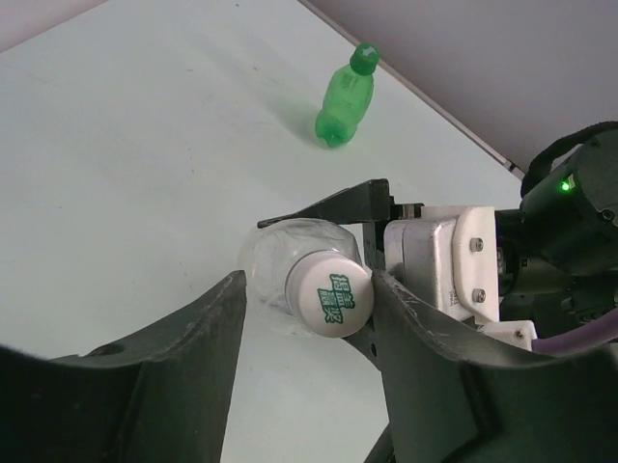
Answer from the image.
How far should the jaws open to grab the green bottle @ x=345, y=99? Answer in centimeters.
6 centimeters
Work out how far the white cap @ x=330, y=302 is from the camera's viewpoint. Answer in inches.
5 inches
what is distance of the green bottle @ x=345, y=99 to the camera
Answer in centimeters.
48 centimeters
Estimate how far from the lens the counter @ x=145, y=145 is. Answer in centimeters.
50 centimeters
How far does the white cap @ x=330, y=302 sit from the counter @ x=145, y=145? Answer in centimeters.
46 centimeters
